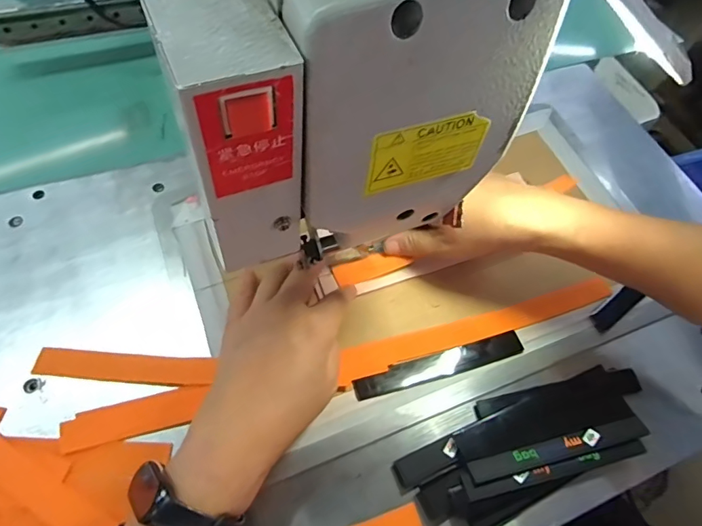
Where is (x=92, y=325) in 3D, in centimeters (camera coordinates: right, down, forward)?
(-19.7, 4.7, 34.9)

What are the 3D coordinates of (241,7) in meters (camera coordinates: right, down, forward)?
(-0.039, -0.092, 0.165)

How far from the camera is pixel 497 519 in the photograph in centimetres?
30.9

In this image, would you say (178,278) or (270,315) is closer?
(270,315)

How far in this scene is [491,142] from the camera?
0.227 meters

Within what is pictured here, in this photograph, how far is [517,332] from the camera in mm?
375

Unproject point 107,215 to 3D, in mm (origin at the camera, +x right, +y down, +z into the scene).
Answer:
(-211, -41, 397)

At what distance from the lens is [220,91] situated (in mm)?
150

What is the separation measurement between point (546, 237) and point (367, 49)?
0.205m

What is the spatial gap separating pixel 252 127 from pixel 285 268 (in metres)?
0.177

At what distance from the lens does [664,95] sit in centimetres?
136.3

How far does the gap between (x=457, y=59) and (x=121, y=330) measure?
0.306m

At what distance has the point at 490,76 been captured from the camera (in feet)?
0.630

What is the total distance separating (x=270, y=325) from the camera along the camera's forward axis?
29.7cm

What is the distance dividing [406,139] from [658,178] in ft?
1.376

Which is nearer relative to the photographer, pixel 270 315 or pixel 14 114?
pixel 270 315

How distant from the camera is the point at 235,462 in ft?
0.815

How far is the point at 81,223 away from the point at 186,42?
0.298 meters

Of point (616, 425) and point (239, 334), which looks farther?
point (616, 425)

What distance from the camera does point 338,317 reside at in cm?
31.8

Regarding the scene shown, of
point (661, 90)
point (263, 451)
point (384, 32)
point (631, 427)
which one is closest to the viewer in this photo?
point (384, 32)

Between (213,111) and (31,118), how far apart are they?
1.280 ft

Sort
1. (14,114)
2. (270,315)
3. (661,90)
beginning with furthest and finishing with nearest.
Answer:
(661,90)
(14,114)
(270,315)
